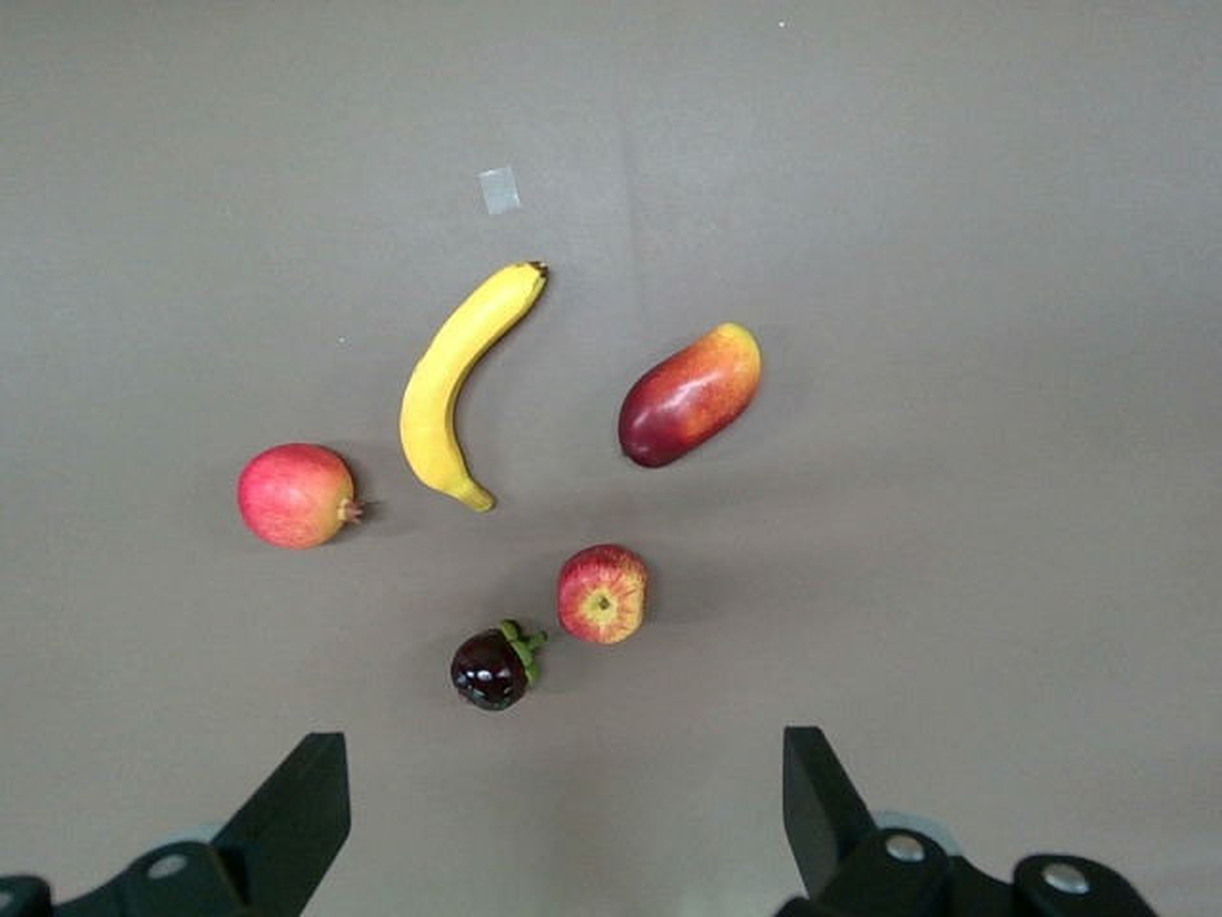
The oblong red-yellow fruit at <707, 383> doesn't move. Which way, right or left, does the banana need to travel in the image to reach it? Answer in JSON.
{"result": "right"}
Compared with 10 centimeters, is the oblong red-yellow fruit at <707, 383> narrower? Answer in JSON.
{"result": true}
Is the apple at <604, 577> too broad to fit between fingers with a 5 centimeters opening? Answer in JSON.
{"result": true}
If the banana is your reference, is the apple up or down in this image? Answer in JSON.
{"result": "down"}
The location of the apple at <604, 577>: how do I move the oblong red-yellow fruit at <707, 383> there, using the camera's left/right, up/down and forward/back? I need it in centimeters. Count right and up and forward as positive. Answer in JSON.
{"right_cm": -7.1, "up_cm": -13.6, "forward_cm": 2.2}
